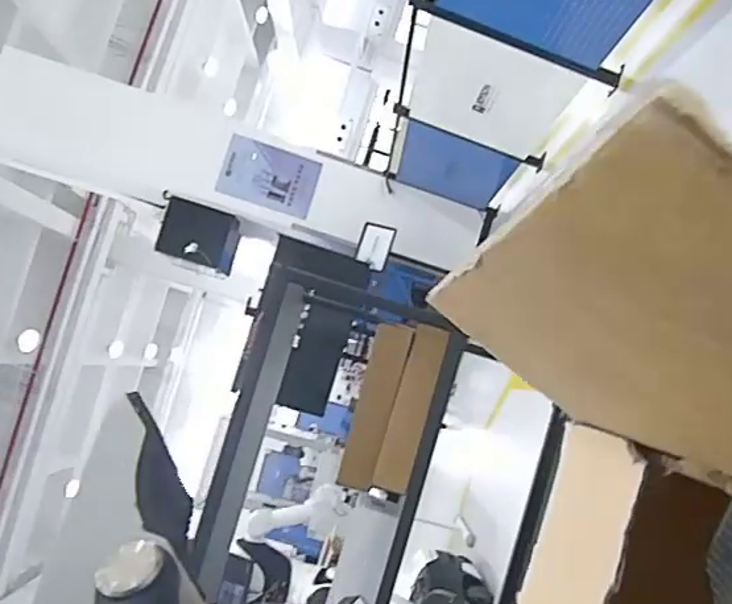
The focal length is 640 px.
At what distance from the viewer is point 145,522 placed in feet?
0.329

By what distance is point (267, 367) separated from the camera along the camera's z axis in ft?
3.723

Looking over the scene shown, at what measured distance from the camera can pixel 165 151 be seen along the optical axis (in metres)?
4.411

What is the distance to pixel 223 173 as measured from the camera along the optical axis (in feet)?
14.311

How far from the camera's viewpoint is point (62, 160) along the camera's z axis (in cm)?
447.2

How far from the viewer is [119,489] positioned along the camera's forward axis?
0.104 meters

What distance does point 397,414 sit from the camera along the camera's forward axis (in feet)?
3.485

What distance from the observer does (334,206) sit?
4224mm

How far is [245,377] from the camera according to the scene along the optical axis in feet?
3.651
